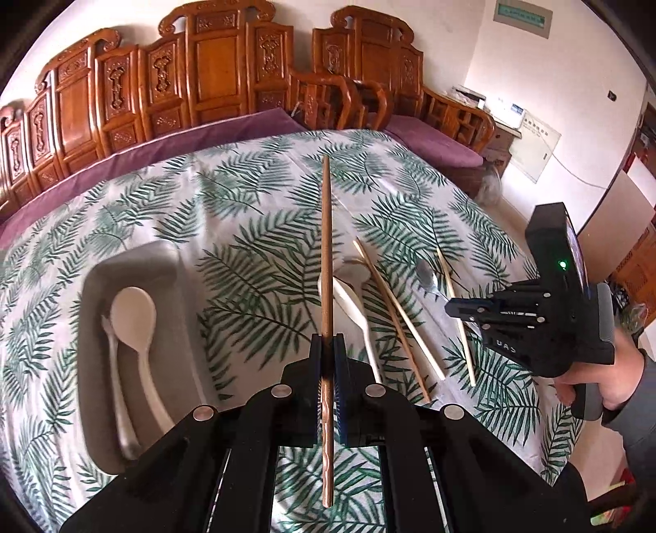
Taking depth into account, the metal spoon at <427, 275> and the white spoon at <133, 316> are 334 millimeters apart.
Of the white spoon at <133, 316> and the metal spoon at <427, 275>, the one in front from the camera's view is the white spoon.
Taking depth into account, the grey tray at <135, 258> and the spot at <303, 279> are 188 millimeters apart.
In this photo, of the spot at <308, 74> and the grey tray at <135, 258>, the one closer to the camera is the grey tray at <135, 258>.
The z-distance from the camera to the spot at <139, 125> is 705 millimeters.
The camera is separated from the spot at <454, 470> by 46 millimeters.
